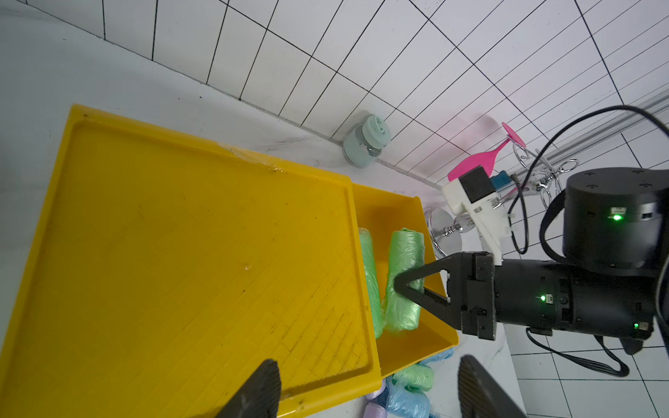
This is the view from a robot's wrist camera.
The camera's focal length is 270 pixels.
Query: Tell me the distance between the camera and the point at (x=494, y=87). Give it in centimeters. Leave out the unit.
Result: 54
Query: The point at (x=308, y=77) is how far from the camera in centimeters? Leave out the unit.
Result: 51
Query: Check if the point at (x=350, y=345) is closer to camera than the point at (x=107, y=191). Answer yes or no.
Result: No.
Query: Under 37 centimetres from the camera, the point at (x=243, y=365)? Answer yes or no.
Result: Yes.
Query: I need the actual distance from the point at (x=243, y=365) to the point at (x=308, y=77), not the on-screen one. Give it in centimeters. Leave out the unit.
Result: 47
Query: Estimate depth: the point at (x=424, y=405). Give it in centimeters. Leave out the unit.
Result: 45
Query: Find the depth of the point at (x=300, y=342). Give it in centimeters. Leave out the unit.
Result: 19
